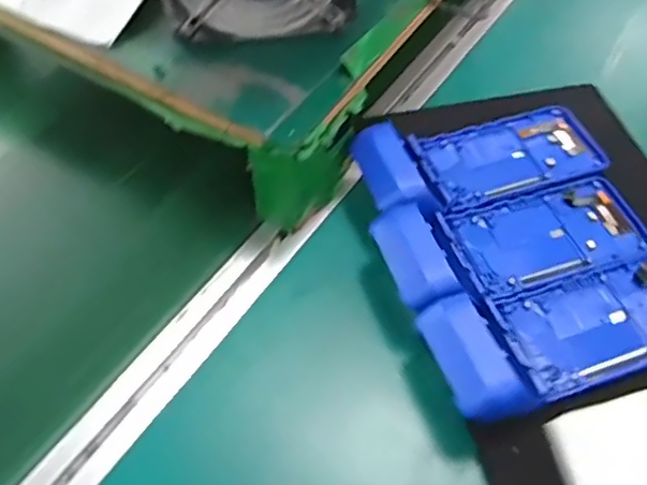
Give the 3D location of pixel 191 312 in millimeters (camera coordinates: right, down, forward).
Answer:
(-103, 54, 518)

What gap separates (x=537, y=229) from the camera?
1.798ft

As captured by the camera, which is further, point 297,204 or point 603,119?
point 603,119

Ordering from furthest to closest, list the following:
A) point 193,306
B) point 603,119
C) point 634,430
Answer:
point 603,119, point 193,306, point 634,430

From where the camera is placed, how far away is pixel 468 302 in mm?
452

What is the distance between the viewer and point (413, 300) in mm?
465

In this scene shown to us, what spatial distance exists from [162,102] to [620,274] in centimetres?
38.4

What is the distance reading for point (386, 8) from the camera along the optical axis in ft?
1.843

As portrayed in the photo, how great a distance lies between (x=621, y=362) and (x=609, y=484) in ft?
0.744

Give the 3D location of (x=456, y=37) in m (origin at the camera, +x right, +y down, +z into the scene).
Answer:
(0.147, -0.228, 0.721)

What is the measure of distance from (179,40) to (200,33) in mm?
18

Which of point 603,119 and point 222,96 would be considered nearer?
point 222,96

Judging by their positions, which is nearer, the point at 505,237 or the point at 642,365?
the point at 642,365

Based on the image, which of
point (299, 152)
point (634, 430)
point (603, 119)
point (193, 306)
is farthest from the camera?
point (603, 119)

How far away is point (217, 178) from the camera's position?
2.431 ft

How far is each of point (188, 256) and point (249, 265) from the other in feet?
0.651

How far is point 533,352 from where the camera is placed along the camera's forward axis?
0.475 m

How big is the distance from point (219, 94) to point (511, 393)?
0.299m

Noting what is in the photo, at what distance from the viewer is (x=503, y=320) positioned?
48.5 centimetres

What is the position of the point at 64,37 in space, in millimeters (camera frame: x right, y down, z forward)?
(-211, -168, 532)

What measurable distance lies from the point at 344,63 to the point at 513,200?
7.34 inches

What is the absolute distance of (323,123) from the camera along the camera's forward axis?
483 millimetres

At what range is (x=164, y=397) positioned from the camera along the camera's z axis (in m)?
0.499
